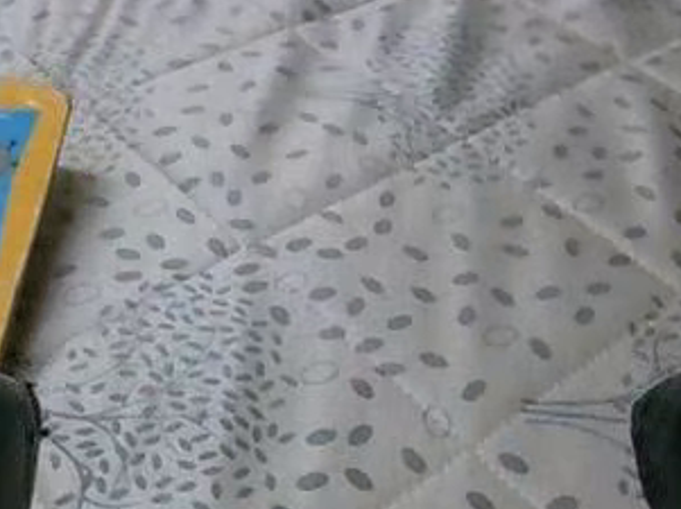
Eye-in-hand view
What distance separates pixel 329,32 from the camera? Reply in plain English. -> Roughly 39.4 cm from the viewpoint.
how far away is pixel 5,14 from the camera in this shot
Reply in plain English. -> Maybe 38.1 cm.
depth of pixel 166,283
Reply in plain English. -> Somewhere near 28.0 cm.
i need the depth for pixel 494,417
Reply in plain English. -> I'd estimate 25.7 cm.
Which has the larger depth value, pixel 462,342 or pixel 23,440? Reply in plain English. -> It's pixel 462,342.
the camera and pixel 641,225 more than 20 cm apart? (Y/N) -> Y
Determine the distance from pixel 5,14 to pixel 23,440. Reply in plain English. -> roughly 32.8 cm
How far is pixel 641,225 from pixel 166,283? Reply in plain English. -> Around 16.2 cm.
